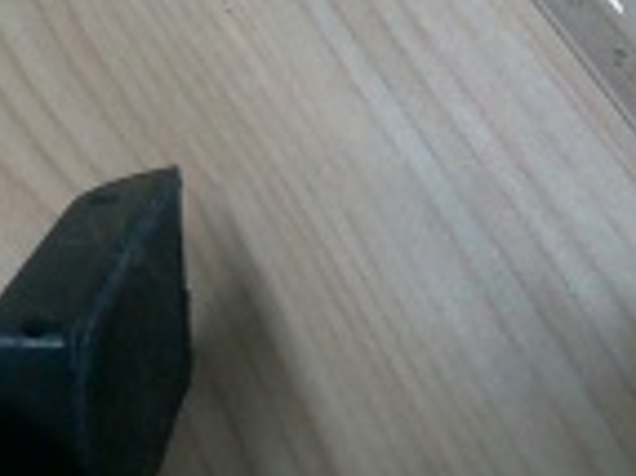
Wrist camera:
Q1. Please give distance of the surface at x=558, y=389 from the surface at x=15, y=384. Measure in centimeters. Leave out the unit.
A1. 6.2

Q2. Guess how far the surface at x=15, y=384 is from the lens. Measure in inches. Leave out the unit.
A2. 2.6

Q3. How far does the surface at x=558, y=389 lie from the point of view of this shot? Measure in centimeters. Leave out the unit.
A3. 10.7

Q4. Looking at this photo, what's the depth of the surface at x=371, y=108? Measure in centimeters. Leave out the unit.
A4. 12.5

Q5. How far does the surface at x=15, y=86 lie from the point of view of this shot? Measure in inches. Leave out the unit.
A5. 5.0

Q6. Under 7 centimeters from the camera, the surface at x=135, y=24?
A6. No.

